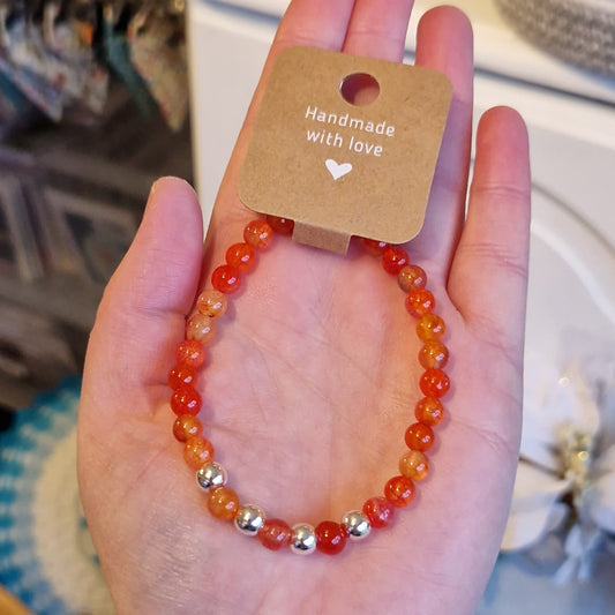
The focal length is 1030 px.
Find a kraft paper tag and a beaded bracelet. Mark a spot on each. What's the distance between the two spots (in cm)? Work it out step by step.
Kraft paper tag: pixel (345, 149), depth: about 21.9 cm
Beaded bracelet: pixel (413, 435), depth: about 20.8 cm
Gap in the image plane: about 6.1 cm
Depth gap = 21.9 - 20.8 = 1.1 cm
Total distance = sqrt(gap in the image plane^2 + depth gap^2) = sqrt(6.1^2 + 1.1^2) = 6.2 cm
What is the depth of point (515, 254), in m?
0.216
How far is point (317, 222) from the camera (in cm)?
21.6
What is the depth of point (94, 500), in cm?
20.3
